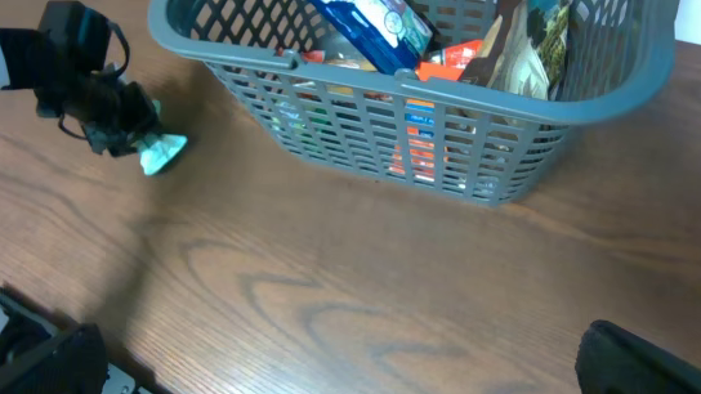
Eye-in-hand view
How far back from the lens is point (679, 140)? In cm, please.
54.2 cm
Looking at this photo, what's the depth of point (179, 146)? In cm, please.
64.1 cm
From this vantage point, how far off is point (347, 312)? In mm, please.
522 mm
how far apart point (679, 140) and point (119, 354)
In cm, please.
79.0 cm
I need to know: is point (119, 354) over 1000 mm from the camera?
Nope
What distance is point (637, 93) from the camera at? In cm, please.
27.1 cm
